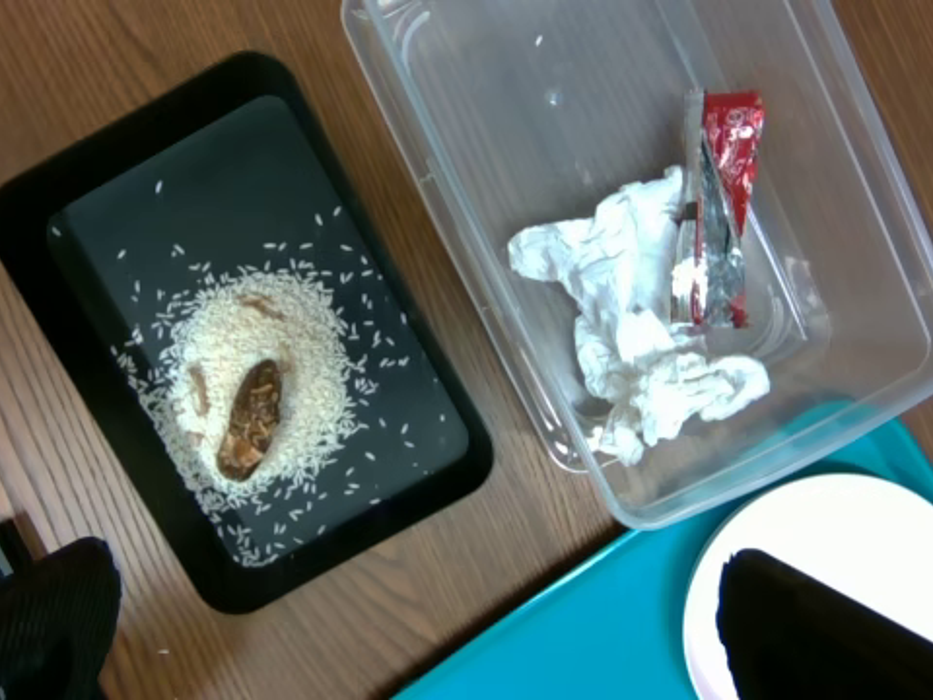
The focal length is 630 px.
- wrist frame vert delta from the gripper axis to the black tray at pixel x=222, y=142: 2.0 centimetres up
- the white plate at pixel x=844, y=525 left/right of gripper: right
- sideways move to the black tray: 11.7 centimetres left
